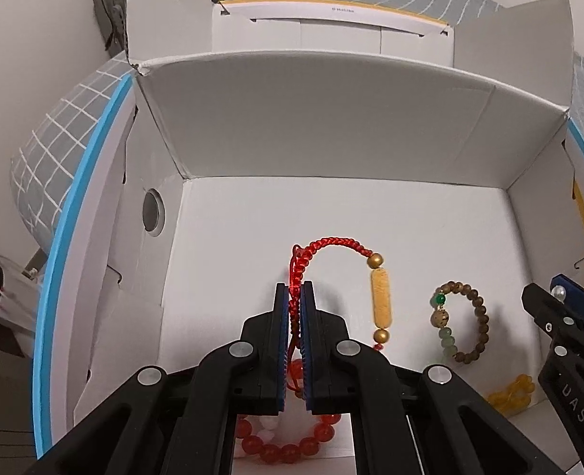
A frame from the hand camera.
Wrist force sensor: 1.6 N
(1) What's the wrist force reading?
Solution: 1.6 N
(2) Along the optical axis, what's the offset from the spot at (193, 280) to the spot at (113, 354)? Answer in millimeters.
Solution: roughly -80 mm
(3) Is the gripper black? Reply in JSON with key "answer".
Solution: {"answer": "yes"}
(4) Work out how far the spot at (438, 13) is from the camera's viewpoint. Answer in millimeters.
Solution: roughly 560 mm
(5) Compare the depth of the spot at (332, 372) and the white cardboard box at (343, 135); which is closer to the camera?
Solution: the spot at (332, 372)
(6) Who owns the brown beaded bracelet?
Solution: Can't tell from the photo.
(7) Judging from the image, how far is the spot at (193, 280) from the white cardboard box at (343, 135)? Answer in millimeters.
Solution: roughly 154 mm
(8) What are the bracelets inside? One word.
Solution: Box
